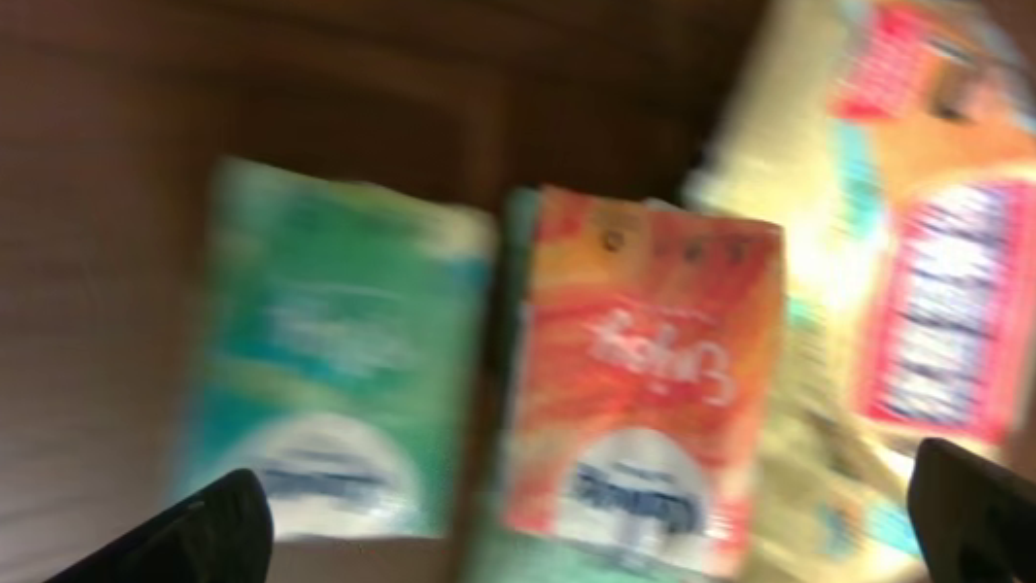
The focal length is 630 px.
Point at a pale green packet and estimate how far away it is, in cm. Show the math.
Pixel: (350, 263)
Opposite edges: (302, 537), (360, 184)
Apparent size = √((360 - 302)² + (537 - 184)²) = 358 px
True size ≈ 7.5 cm
Distance = focal length × true size / apparent size = 630 × 7.5 / 358 = 13.2 cm
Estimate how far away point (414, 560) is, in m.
0.17
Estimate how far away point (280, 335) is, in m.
0.12
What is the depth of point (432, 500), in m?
0.14
